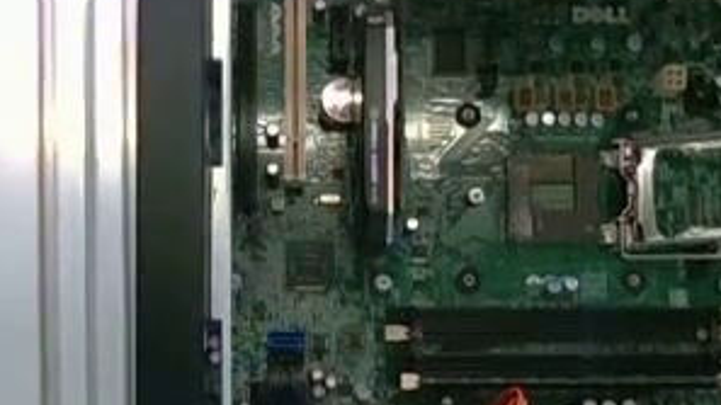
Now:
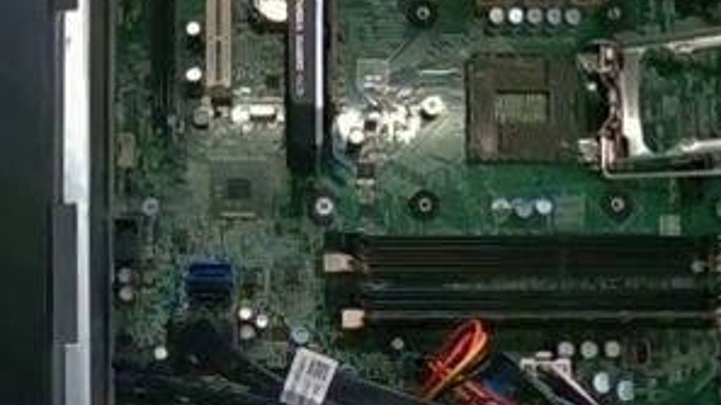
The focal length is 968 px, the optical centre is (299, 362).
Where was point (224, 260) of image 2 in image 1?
[298, 328]
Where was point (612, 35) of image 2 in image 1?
[630, 134]
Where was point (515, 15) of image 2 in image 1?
[548, 118]
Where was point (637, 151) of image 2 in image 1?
[651, 236]
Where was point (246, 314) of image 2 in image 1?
[318, 374]
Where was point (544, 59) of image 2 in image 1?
[572, 155]
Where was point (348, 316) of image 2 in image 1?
[406, 379]
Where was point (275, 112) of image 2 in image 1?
[341, 200]
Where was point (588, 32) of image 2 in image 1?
[610, 132]
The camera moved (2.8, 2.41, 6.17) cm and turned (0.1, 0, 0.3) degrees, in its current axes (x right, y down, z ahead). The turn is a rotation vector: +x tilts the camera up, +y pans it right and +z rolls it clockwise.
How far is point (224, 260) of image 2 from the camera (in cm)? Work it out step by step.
In image 1: (298, 328)
Lens distortion: small
With the camera's turn undone = (298, 328) rotated by (-0.1, 0, -0.3) degrees = (298, 330)
Parallax in x = 298 - 224 = 74 px
Pixels from centre = 298 - 299 = -1 px
Depth = (focal length × move right - pixels from centre × move ahead) / parallax = (968 × 2.8 - (-1) × 6.17) / 74 = (2710.4 - (-6.17)) / 74 = 2716.57 / 74 = 36.7 cm
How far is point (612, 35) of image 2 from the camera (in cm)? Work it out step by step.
In image 1: (630, 134)
Lens distortion: small
With the camera's turn undone = (630, 134) rotated by (-0.1, 0, -0.3) degrees = (629, 134)
Parallax in y = 134 - 35 = 99 px
Pixels from centre = 134 - 362 = -228 px
Depth = (focal length × move down - pixels from centre × move ahead) / parallax = (968 × 2.41 - (-228) × 6.17) / 99 = (2332.88 - (-1406.76)) / 99 = 3739.64 / 99 = 37.8 cm
